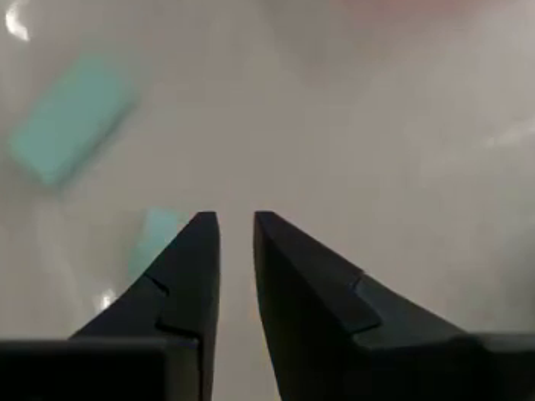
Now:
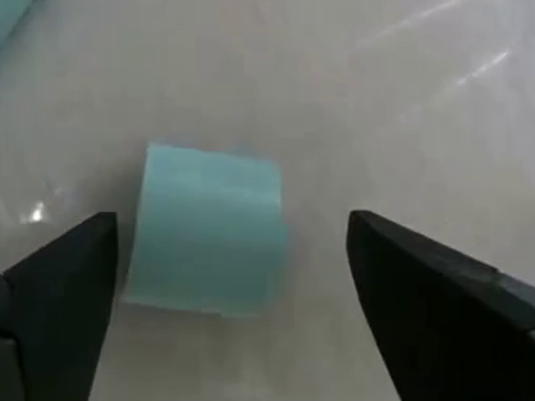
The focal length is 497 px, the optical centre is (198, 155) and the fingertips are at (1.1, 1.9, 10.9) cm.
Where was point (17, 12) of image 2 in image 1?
[99, 138]
